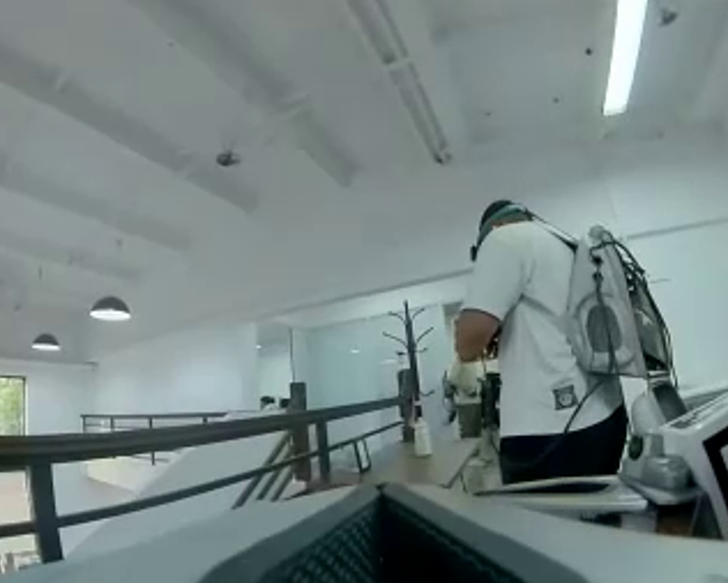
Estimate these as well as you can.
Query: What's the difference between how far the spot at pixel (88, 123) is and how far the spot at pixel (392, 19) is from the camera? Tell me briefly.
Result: 0.66 m farther.
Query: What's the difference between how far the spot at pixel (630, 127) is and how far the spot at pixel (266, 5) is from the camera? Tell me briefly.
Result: 0.93 m farther.
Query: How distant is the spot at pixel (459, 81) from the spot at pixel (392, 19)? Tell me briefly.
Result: Straight line: 1.04 m.
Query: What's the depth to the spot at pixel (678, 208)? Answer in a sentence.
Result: The camera is 2.87 m from the spot at pixel (678, 208).
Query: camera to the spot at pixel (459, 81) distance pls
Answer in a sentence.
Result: That's 3.03 m.
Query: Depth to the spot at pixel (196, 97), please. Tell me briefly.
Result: Estimated at 3.09 m.
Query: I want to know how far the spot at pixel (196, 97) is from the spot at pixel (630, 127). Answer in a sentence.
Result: My estimate is 4.63 m.
